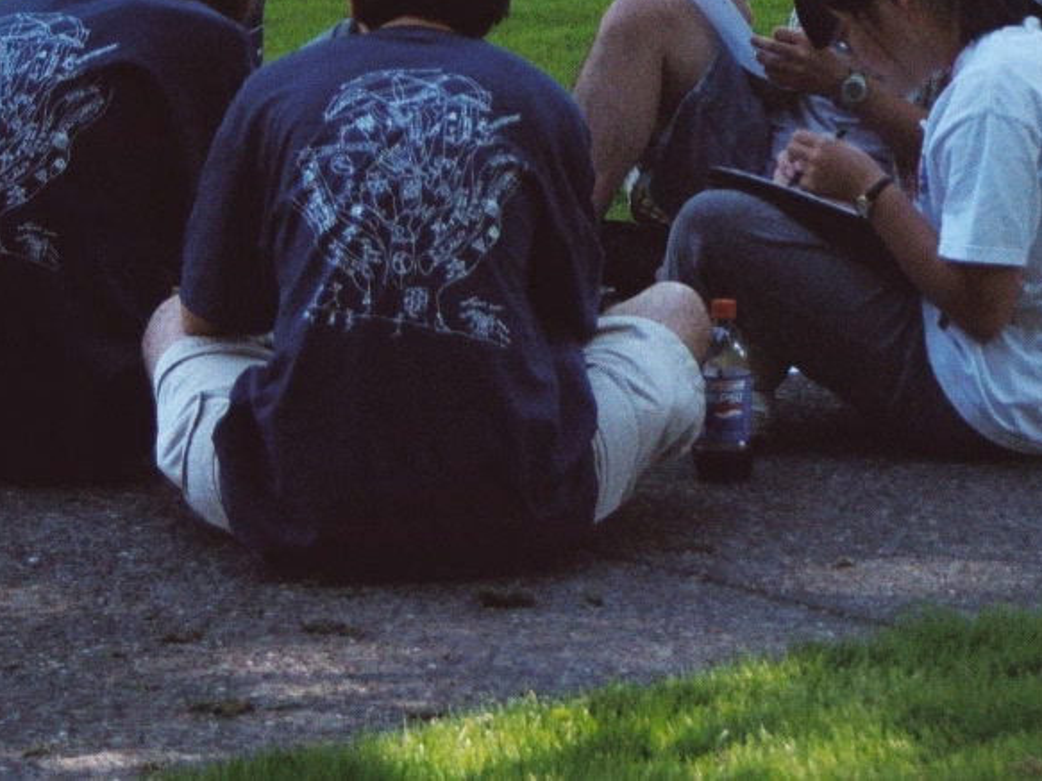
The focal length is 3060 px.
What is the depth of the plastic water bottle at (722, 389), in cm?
526.2
